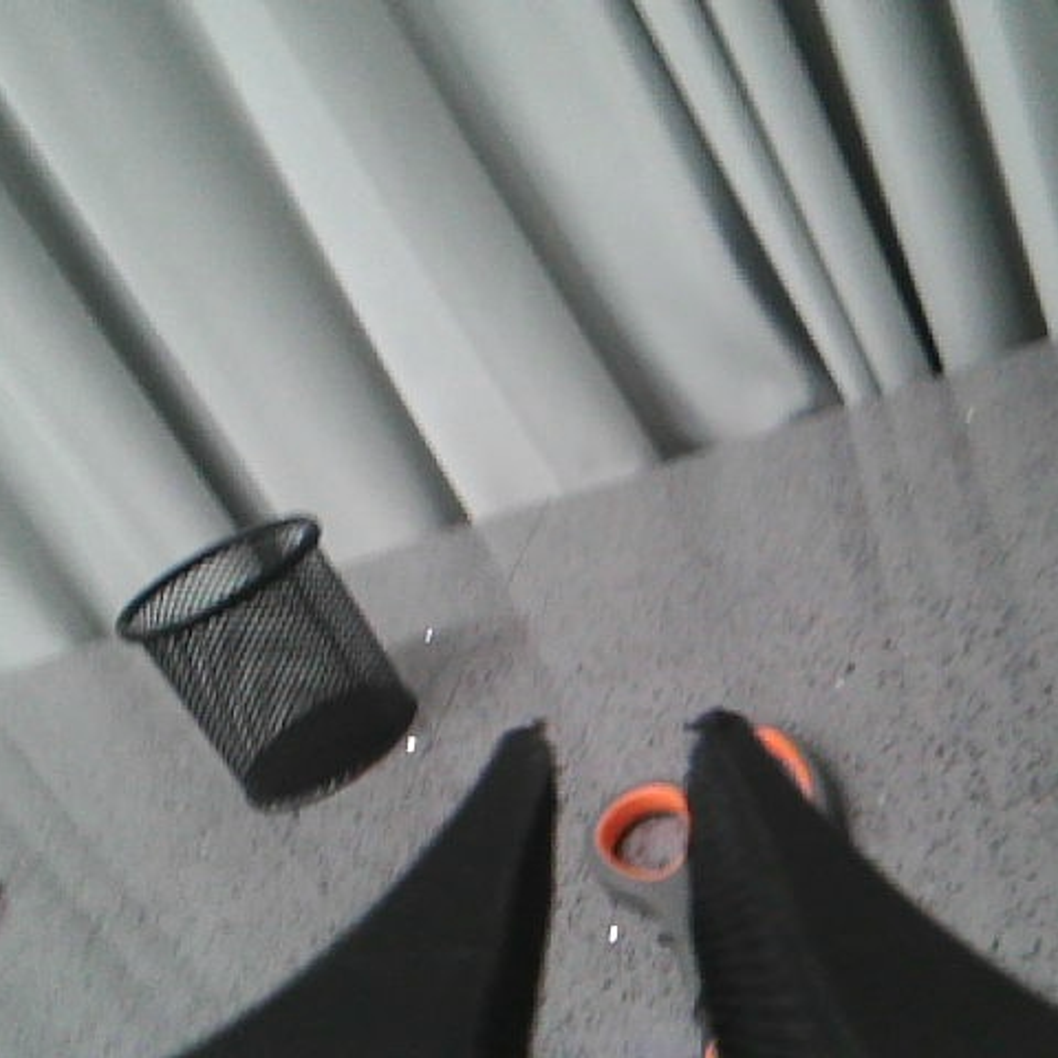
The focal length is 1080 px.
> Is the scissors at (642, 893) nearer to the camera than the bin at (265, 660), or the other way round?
The scissors
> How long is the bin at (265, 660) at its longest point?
12.4 cm
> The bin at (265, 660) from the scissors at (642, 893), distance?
20.8 cm
